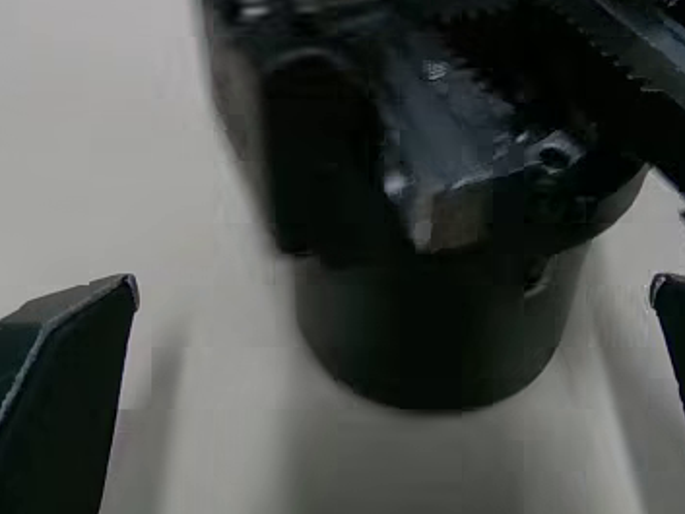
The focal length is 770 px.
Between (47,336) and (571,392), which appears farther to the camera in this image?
(571,392)

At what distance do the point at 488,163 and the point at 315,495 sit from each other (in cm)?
6.1

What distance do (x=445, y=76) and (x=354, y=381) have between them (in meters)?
0.058

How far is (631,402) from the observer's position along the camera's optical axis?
4.80 inches

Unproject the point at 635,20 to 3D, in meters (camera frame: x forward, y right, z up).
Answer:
(0.082, 0.031, 0.025)

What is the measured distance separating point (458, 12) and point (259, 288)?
0.070 m

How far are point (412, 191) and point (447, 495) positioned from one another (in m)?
0.058

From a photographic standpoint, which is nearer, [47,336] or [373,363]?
[47,336]

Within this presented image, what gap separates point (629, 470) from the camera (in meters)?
0.114

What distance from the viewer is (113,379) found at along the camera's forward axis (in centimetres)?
9.2

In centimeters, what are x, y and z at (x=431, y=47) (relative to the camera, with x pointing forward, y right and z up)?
(8.5, 1.0, 2.3)

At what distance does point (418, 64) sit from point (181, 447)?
0.233 ft

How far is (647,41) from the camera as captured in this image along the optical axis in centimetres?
7.9

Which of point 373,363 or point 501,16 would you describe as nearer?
point 501,16

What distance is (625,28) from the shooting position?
81 mm

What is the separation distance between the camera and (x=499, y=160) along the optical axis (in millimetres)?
77

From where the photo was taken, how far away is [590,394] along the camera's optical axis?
123 mm

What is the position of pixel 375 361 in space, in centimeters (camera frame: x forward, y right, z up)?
(11.8, 0.5, -1.6)

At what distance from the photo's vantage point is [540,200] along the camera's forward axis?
3.22 inches

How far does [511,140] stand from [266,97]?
1.01 inches

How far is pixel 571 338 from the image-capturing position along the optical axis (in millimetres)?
131
